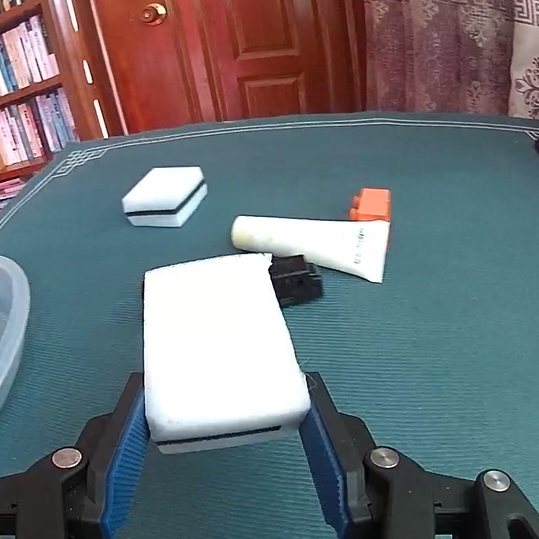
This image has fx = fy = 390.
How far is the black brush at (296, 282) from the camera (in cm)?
21.9
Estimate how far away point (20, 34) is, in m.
0.90
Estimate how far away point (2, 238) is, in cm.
37.4
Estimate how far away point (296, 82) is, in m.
1.02
